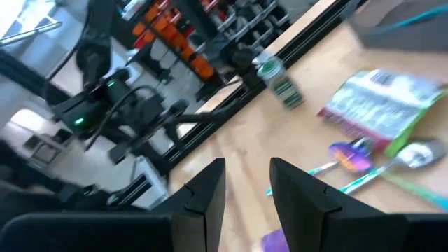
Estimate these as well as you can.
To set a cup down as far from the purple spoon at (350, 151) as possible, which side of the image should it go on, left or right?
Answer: left
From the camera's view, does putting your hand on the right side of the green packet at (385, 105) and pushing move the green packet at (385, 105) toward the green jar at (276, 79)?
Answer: yes
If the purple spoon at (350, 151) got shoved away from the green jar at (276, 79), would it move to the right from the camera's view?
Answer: yes
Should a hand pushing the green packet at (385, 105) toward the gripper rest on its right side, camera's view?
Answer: yes
